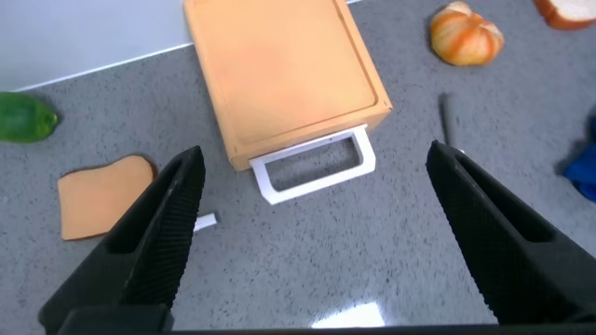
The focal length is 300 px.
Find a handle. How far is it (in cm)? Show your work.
Position in the image: (274, 195)
Opposite edges: (258, 183), (371, 147)
Span in pixels = sqrt((371 - 258)^2 + (183 - 147)^2) = 119 px
Physical span ≈ 14.4 cm
Depth = focal length * physical span / span in pixels = 300 * 14.4 / 119 = 36.3 cm
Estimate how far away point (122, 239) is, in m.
0.078
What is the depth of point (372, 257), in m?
0.383
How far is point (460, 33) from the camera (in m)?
0.411
